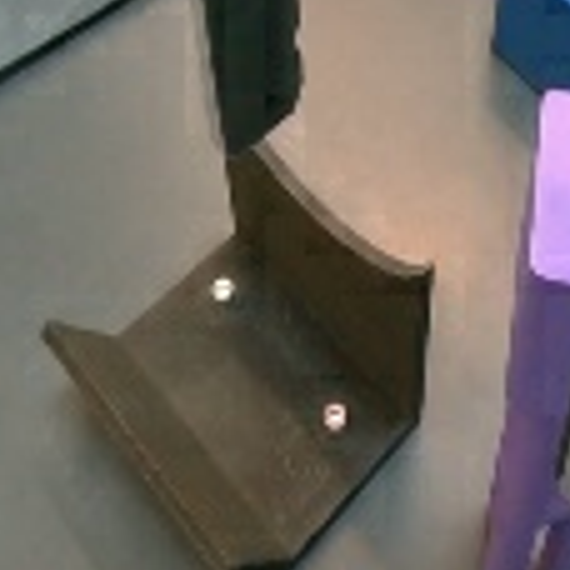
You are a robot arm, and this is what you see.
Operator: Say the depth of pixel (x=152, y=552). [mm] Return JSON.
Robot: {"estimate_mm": 315}
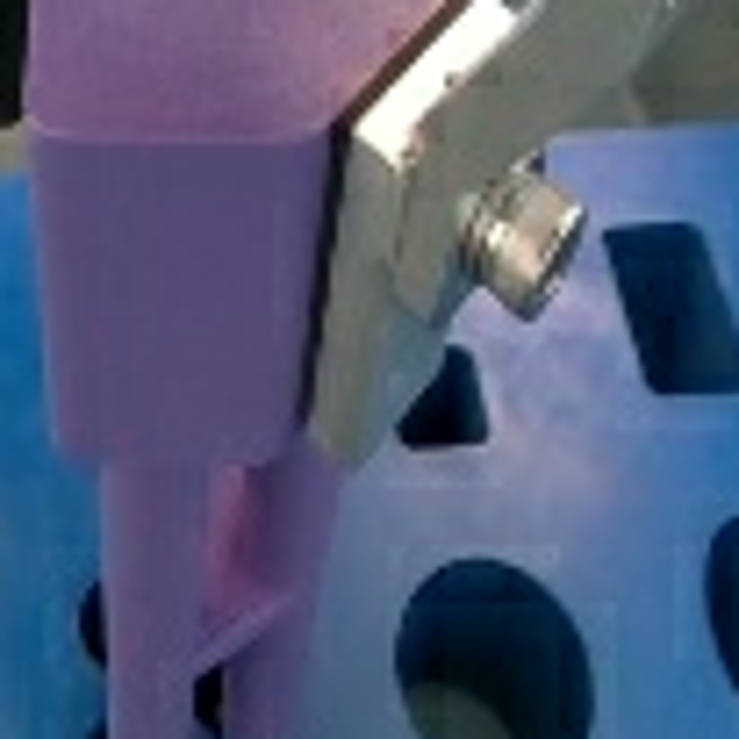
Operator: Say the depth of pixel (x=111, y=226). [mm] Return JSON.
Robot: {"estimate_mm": 114}
